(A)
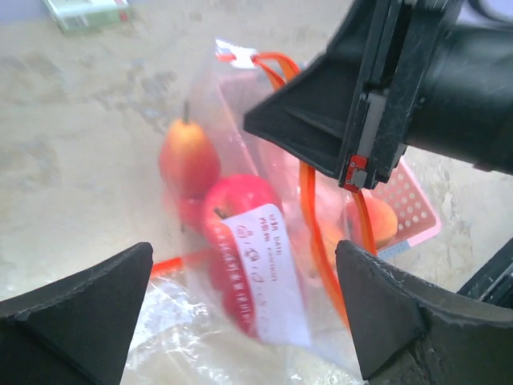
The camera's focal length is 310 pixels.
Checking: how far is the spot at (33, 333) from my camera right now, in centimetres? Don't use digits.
seven centimetres
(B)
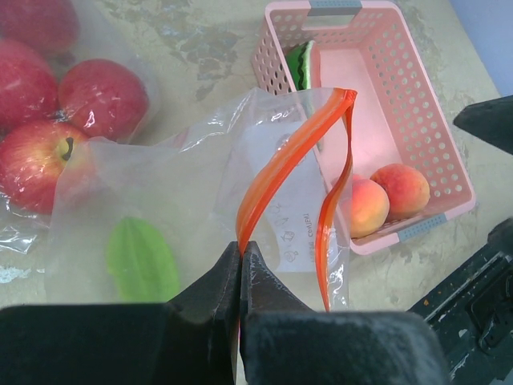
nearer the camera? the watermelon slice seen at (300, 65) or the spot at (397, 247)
the watermelon slice seen at (300, 65)
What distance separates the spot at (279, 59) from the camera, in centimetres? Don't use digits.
thirty-three centimetres
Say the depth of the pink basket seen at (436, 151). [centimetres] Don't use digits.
forty-one centimetres
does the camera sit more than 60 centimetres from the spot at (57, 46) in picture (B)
no
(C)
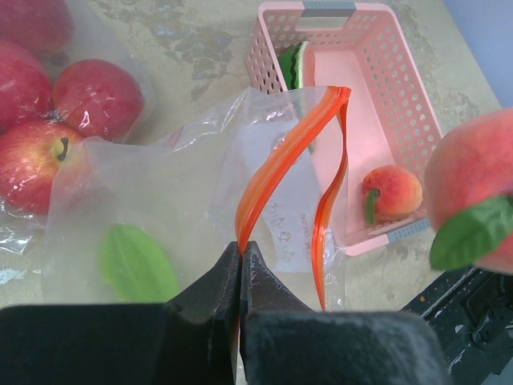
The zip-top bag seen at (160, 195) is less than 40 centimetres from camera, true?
yes
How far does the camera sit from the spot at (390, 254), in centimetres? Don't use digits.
forty-three centimetres
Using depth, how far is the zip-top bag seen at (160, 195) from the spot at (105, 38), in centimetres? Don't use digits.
twenty centimetres
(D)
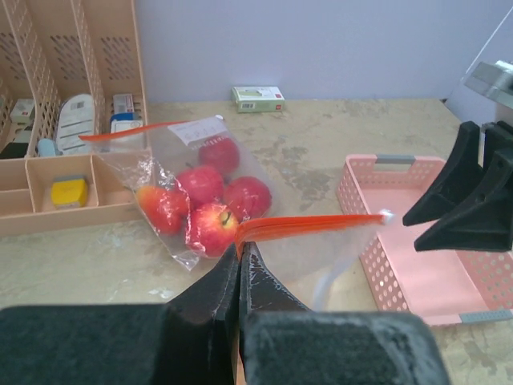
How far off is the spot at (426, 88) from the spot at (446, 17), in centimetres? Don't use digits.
twenty centimetres
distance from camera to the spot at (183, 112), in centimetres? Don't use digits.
sixty-eight centimetres
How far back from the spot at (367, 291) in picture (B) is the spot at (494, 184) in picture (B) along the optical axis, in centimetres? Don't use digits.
fourteen centimetres
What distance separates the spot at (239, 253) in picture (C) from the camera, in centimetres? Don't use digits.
thirteen centimetres
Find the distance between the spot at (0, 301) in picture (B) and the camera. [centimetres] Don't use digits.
twenty-seven centimetres
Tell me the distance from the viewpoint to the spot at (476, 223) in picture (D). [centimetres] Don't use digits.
twenty-eight centimetres
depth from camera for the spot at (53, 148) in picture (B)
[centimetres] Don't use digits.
twenty-five centimetres
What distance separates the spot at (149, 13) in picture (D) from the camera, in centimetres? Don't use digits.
fifty-seven centimetres
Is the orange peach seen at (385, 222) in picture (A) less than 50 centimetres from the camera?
yes
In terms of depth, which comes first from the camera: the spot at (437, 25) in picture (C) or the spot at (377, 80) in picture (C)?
the spot at (377, 80) in picture (C)
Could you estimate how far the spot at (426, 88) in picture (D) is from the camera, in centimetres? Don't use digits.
eighty-nine centimetres
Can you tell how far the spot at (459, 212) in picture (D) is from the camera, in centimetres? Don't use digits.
twenty-eight centimetres
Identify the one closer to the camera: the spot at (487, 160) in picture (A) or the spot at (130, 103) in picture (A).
the spot at (487, 160) in picture (A)
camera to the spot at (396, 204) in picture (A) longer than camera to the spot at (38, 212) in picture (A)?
yes
